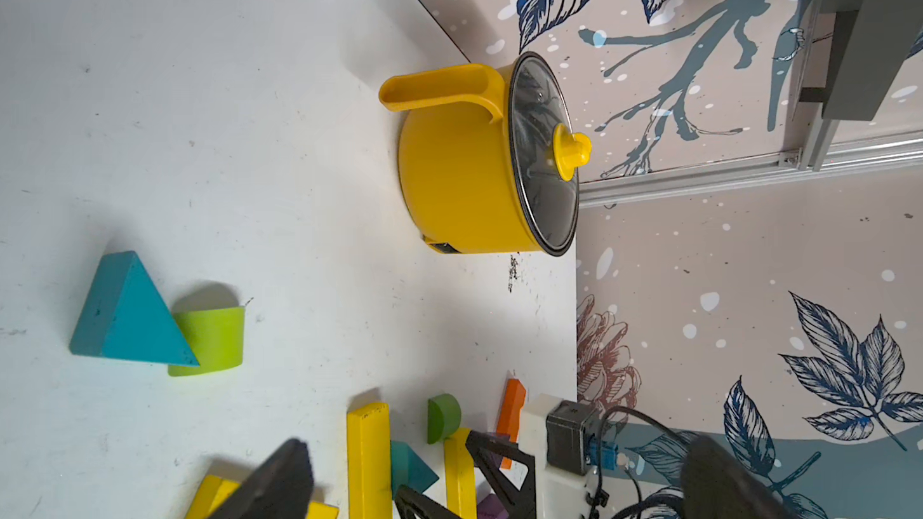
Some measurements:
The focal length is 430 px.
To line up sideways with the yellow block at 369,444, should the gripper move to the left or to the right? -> left
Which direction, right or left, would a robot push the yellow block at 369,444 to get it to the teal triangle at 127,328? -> left
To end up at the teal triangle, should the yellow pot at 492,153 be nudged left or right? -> left
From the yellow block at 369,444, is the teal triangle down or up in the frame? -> up
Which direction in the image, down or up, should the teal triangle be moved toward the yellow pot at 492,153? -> up
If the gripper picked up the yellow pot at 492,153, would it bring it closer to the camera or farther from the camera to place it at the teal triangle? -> closer
